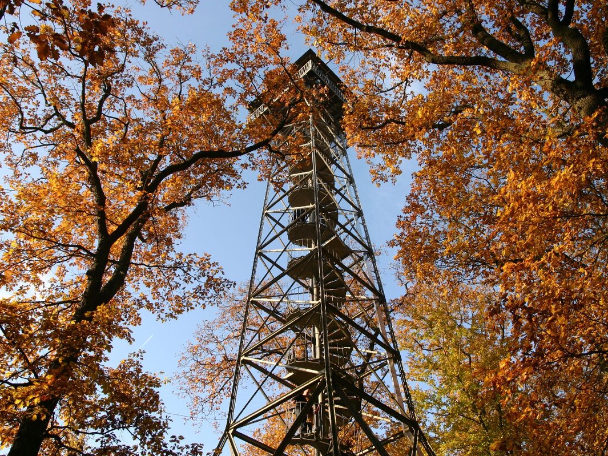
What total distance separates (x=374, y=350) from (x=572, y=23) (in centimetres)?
881

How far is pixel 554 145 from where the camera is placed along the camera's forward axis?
560 centimetres

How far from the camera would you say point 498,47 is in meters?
6.59

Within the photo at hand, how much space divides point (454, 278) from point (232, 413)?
5905mm

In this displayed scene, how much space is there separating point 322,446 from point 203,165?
22.9 ft

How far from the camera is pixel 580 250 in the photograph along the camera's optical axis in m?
6.27

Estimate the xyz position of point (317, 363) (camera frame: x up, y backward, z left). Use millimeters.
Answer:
(-3110, -9527, -306)

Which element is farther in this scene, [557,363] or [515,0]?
[515,0]

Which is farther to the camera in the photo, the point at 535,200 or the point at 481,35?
the point at 481,35

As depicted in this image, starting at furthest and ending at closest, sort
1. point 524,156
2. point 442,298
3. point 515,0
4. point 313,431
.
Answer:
point 442,298
point 313,431
point 515,0
point 524,156

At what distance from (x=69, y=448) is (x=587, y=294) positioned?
734 centimetres

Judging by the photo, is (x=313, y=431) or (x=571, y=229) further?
(x=313, y=431)

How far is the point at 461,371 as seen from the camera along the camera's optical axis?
35.5ft

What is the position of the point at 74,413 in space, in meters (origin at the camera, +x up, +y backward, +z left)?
(-2.96, -6.79, 3.66)

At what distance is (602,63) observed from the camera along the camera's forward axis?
8060mm

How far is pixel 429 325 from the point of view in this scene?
12679mm

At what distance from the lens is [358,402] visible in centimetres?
968

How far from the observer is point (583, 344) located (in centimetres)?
560

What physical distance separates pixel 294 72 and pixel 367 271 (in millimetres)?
6594

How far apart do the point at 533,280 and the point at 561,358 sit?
1503 millimetres

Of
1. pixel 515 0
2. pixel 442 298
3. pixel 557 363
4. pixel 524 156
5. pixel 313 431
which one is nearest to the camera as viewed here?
pixel 557 363

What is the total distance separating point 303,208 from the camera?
13.1 m

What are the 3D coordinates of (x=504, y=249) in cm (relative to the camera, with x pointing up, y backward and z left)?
(-32, -628, -309)
